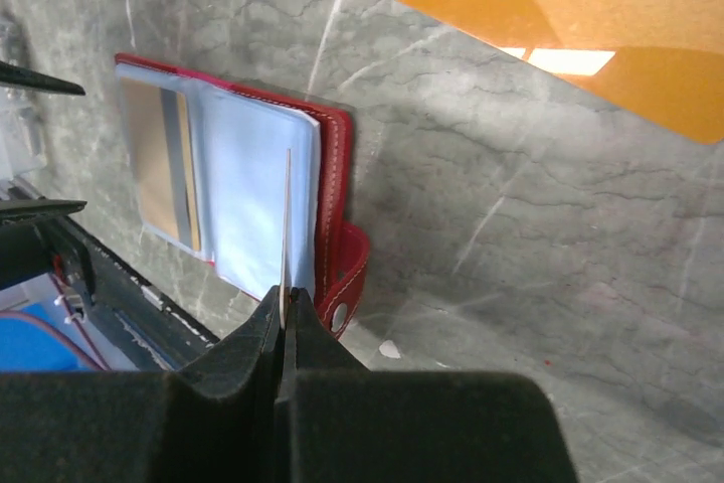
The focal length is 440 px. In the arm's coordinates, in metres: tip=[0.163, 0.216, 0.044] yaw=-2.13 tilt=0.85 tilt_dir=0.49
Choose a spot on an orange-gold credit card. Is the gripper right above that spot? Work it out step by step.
Orange-gold credit card: at (637, 49)
Going straight down, the gripper lands at: (346, 261)
Error right in the image ≈ 0.071 m
Error up in the image ≈ 0.079 m
Image right, in the arm's axes = (cos(yaw), sin(yaw)) = (cos(-2.13), sin(-2.13)) = (-0.531, -0.848)
Image up, in the arm's axes = (-sin(yaw), cos(yaw)) = (0.848, -0.531)
Move = error right × image right + error up × image up = 0.071 × (-0.531, -0.848) + 0.079 × (0.848, -0.531) = (0.029, -0.102) m
New position = tip + move = (0.163, 0.216) + (0.029, -0.102) = (0.192, 0.114) m
Distance to move = √(0.029² + (-0.102)²) = 0.106 m
Lined up (within 0.02 m)? 0.106 ≥ 0.02, so no
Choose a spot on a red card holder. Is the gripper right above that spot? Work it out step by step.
Red card holder: at (340, 238)
Going straight down, the gripper lands at: (346, 261)
Error right in the image ≈ -0.004 m
Error up in the image ≈ 0.008 m
Image right, in the arm's axes = (cos(yaw), sin(yaw)) = (cos(-2.13), sin(-2.13)) = (-0.531, -0.848)
Image up, in the arm's axes = (-sin(yaw), cos(yaw)) = (0.848, -0.531)
Move = error right × image right + error up × image up = -0.004 × (-0.531, -0.848) + 0.008 × (0.848, -0.531) = (0.009, -0.001) m
New position = tip + move = (0.163, 0.216) + (0.009, -0.001) = (0.172, 0.215) m
Distance to move = √(0.009² + (-0.001)²) = 0.009 m
Lined up (within 0.02 m)? 0.009 < 0.02, so yes
